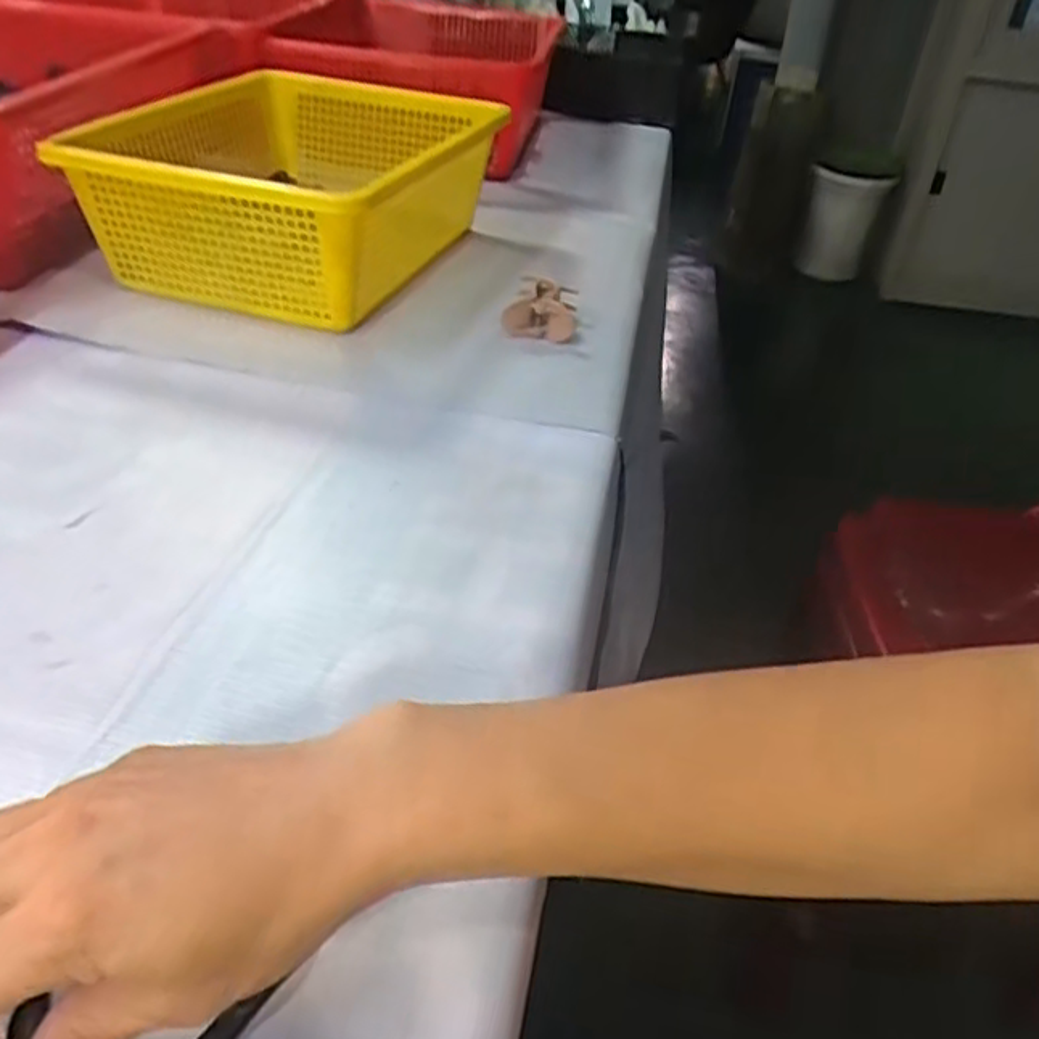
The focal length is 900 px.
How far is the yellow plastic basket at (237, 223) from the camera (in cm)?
69.9
